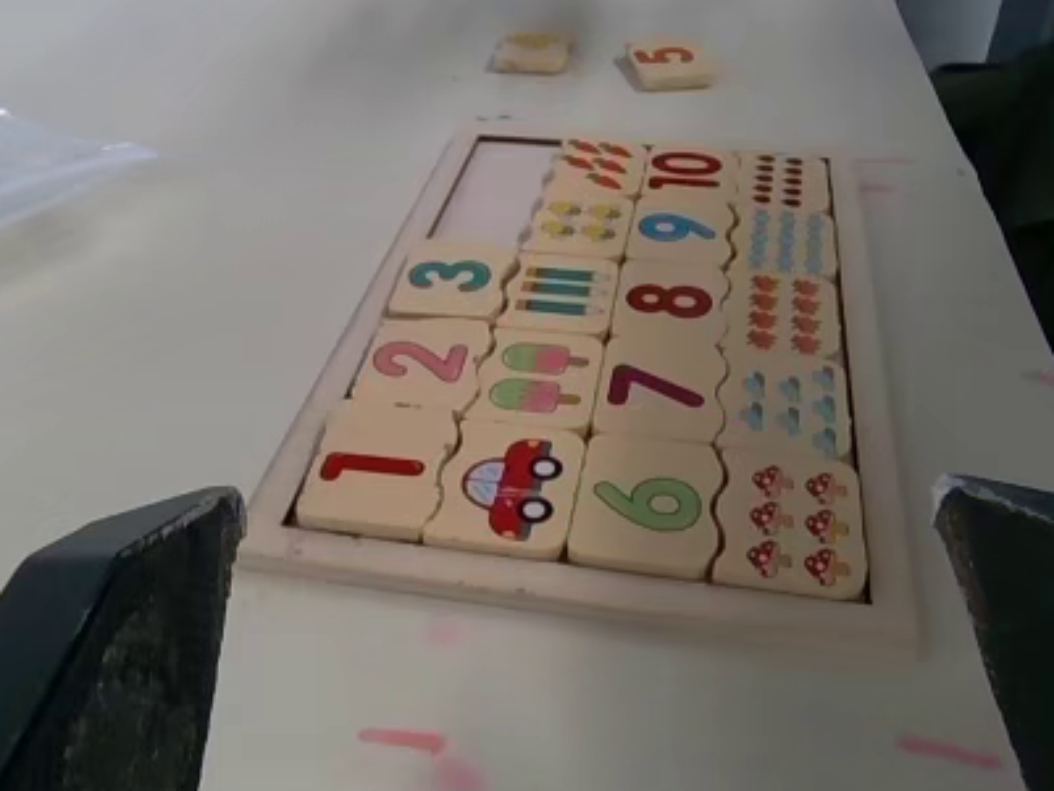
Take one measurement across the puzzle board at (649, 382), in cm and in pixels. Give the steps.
Actual size ≈ 12.8 cm
Edges: (331, 354), (886, 403)
Size in pixels = √((886 − 331)² + (403 − 354)²) = 557 px
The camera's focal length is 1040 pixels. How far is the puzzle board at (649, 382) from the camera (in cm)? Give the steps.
Depth = focal length × actual size / size in pixels = 1040 × 12.8 / 557 = 23.9 cm
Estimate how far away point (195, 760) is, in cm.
8.9
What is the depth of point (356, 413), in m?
0.226
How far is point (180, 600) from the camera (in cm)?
8.5
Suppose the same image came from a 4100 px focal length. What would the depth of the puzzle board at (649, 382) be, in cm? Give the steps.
Depth = focal length × actual size / size in pixels = 4100 × 12.8 / 557 = 94.2 cm
